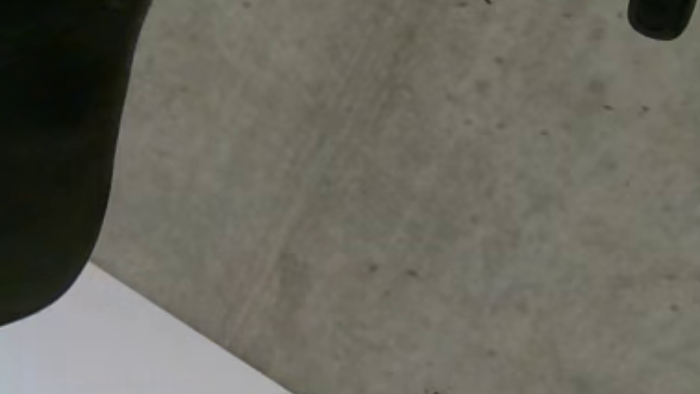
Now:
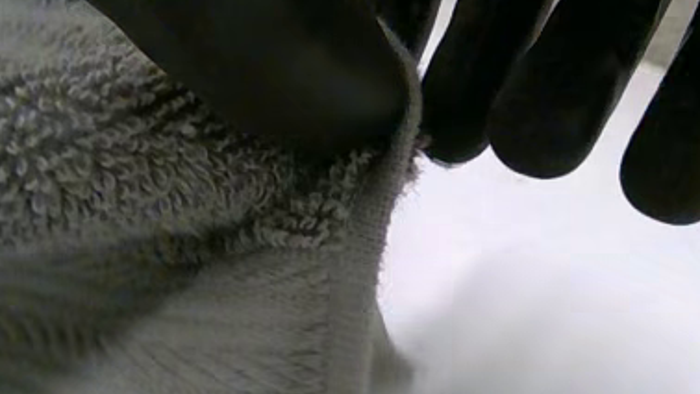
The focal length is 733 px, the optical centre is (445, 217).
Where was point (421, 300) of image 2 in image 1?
out of view
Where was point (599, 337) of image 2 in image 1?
out of view
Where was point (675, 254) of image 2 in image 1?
out of view
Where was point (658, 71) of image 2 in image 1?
out of view
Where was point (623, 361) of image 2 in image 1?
out of view
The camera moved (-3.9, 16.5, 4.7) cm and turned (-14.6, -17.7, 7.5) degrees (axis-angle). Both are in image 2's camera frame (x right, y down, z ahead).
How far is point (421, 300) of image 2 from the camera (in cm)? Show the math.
In image 1: out of view, so can't triangulate
Depth ≈ 26.5 cm
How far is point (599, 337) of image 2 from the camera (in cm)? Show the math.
In image 1: out of view, so can't triangulate
Depth ≈ 27.4 cm
